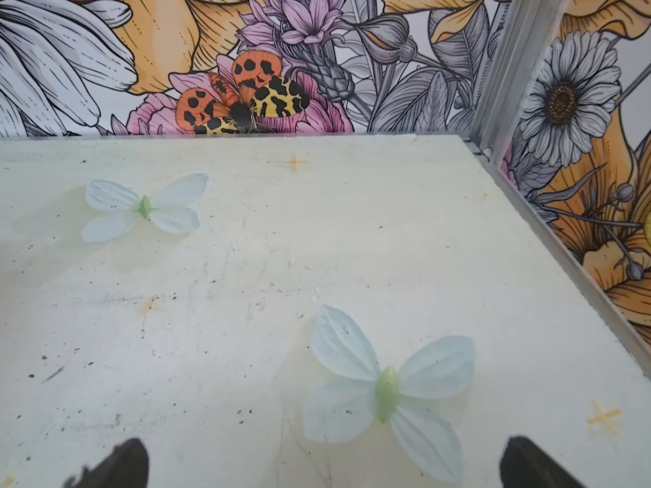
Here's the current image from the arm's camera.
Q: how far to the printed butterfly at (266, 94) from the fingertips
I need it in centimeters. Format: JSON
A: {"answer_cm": 39.6}
